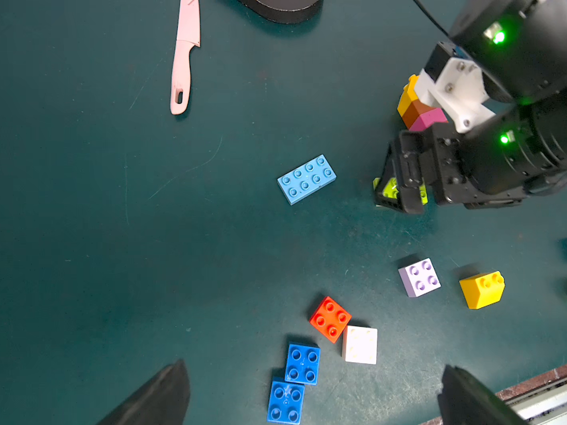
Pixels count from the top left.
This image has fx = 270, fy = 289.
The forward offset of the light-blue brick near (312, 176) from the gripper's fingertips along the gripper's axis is 24.5cm.
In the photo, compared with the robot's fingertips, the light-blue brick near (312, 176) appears higher.
